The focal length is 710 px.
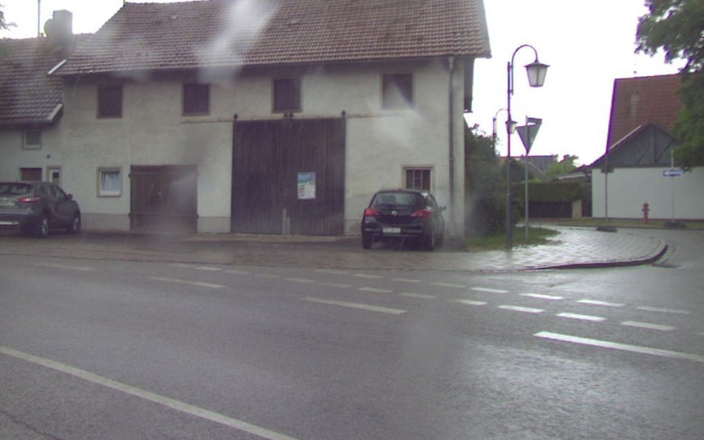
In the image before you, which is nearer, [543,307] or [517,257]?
[543,307]

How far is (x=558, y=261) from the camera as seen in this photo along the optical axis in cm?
1468

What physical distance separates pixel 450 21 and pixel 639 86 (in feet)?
106

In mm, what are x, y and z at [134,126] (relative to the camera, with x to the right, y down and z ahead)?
(-7262, -3035, 22802)

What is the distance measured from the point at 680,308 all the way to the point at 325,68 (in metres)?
14.7

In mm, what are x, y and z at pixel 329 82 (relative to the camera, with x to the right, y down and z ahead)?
(-718, -4159, 22056)

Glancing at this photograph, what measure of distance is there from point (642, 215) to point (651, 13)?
35.0 ft

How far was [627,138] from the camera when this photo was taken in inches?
1919

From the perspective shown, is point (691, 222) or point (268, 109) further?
point (691, 222)

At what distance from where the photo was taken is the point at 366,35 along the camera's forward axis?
22579 mm

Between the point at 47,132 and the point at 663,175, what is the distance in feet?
90.1

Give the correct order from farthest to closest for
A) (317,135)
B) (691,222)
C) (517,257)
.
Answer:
(691,222) > (317,135) > (517,257)

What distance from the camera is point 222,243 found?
18.8 metres

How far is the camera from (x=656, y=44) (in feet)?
111

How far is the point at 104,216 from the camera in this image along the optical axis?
75.6 ft

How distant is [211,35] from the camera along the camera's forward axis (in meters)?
24.5

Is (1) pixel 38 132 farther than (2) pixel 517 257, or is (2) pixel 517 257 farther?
(1) pixel 38 132

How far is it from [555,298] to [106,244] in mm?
12045

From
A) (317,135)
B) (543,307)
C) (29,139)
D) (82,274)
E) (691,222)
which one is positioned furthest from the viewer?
(691,222)

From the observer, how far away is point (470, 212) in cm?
2220

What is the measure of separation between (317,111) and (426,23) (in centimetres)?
443

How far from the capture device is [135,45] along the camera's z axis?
24125 mm

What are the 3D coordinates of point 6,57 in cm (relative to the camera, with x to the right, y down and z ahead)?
(-1234, -565, 2349)
